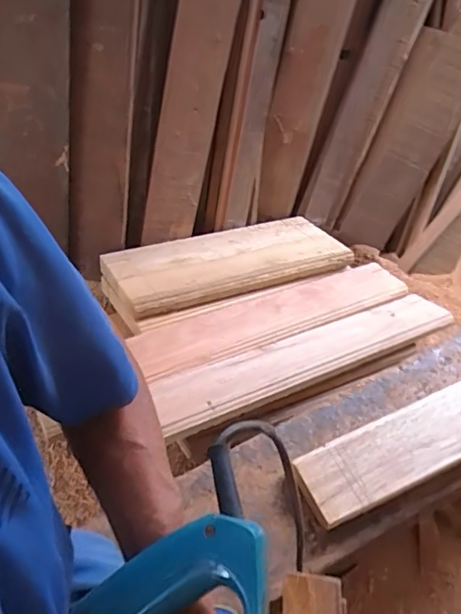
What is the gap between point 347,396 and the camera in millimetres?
766

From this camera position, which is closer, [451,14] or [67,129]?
[67,129]

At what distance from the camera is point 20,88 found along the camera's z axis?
0.83 metres

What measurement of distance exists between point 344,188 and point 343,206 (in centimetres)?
4.7

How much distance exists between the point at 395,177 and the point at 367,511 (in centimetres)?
79.2

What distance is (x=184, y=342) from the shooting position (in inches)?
35.01

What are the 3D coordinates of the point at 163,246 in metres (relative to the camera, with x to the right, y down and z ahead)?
(-0.142, -0.130, 1.049)

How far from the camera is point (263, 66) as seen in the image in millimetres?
992

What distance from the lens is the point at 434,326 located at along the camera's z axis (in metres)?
1.01

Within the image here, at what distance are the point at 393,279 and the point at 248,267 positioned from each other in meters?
0.33

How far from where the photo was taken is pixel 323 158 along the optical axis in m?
1.14

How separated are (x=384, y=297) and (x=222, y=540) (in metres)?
0.80

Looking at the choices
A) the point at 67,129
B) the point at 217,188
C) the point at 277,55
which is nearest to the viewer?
the point at 67,129

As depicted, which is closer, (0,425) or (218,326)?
(0,425)

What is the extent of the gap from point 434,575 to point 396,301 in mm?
570

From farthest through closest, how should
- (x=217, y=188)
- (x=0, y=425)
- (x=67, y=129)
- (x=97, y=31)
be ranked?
(x=217, y=188) > (x=67, y=129) > (x=97, y=31) > (x=0, y=425)

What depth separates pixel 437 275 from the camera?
131.3cm

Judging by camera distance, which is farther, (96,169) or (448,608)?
(448,608)

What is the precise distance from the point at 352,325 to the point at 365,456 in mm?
359

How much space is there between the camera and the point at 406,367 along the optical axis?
30.91 inches

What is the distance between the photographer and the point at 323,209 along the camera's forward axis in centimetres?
119.2

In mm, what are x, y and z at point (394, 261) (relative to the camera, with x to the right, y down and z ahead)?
(423, -120, 1304)

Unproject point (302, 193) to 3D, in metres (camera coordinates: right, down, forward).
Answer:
(0.169, -0.269, 1.167)
